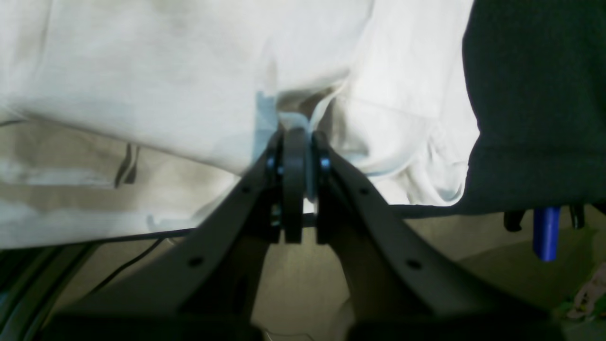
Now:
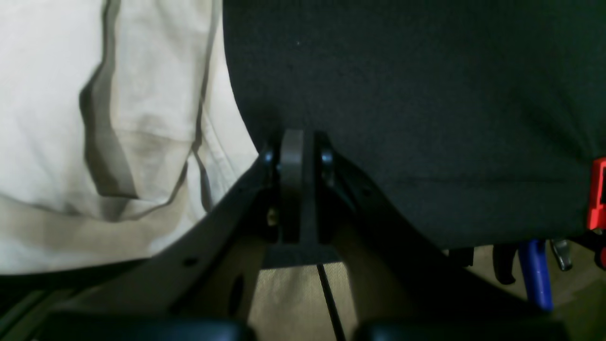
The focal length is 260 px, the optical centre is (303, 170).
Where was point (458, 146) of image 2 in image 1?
[524, 117]
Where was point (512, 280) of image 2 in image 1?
[519, 228]
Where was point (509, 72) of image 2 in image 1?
[599, 39]
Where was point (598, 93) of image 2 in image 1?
out of view
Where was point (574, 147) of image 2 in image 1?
out of view
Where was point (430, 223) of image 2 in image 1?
[476, 189]
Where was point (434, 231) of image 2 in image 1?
[478, 196]
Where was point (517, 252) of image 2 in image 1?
[532, 206]
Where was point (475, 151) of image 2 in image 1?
[538, 123]
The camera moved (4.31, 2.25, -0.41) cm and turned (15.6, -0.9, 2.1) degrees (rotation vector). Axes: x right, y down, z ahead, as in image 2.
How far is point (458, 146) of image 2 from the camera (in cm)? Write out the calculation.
Match in image 1: (524, 117)
Lens distortion: small
Corrected for the turn = (524, 117) rotated by (-15.6, 0.9, -2.1) degrees = (525, 180)
Disparity in x = 525 - 458 = 67 px
Pixels from centre = 525 - 303 = 222 px
Depth = (focal length * move right - pixels from centre * move ahead) / disparity = (260 * 4.31 - 222 * (-0.41)) / 67 = (1120.6 - (-91.02)) / 67 = 1211.62 / 67 = 18.1 cm
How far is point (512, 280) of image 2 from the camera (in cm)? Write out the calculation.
Match in image 1: (519, 228)
Lens distortion: small
Corrected for the turn = (519, 228) rotated by (-15.6, 0.9, -2.1) degrees = (553, 301)
Disparity in x = 553 - 512 = 41 px
Pixels from centre = 553 - 303 = 250 px
Depth = (focal length * move right - pixels from centre * move ahead) / disparity = (260 * 4.31 - 250 * (-0.41)) / 41 = (1120.6 - (-102.5)) / 41 = 1223.1 / 41 = 29.8 cm
